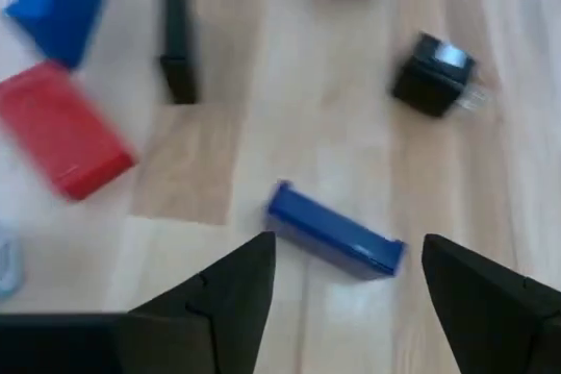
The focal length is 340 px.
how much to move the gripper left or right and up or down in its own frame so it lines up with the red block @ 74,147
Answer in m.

left: 0.120 m and up: 0.020 m

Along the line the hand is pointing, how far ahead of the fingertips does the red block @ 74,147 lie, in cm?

about 5.2 cm

